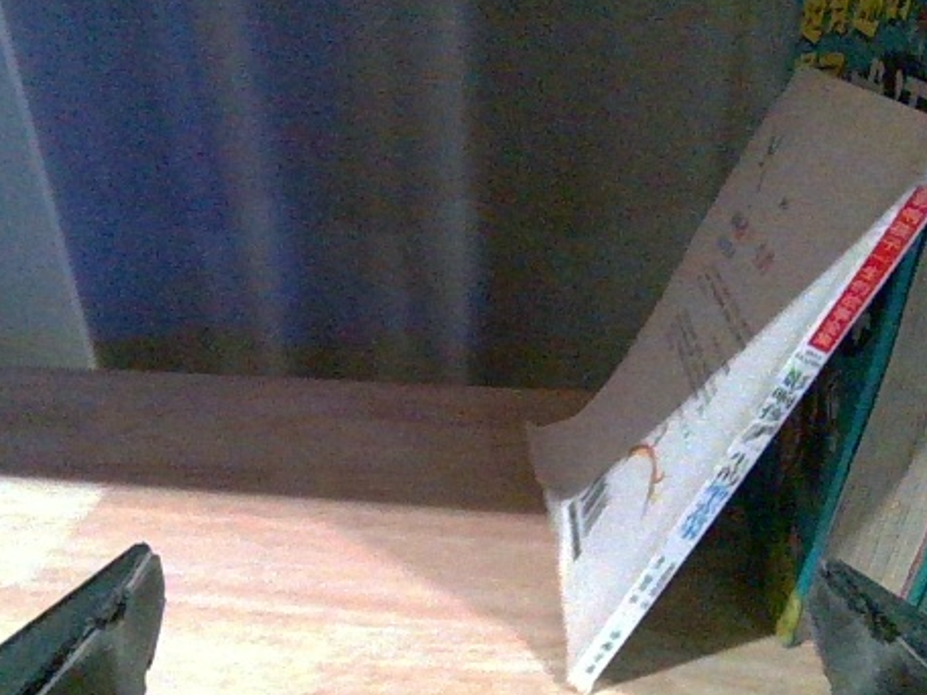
Shift the hand to face the teal-green-spined book at x=891, y=33: how much over and up or down? A rough figure will do. Reply in plain English.
The end effector points straight at the teal-green-spined book at x=891, y=33 after shifting 13 cm right and 5 cm up.
How far into the scene is the teal-green-spined book at x=891, y=33, counting from the camera? A rough figure will do. Reply in plain English.
The range from the camera to the teal-green-spined book at x=891, y=33 is 24 cm.
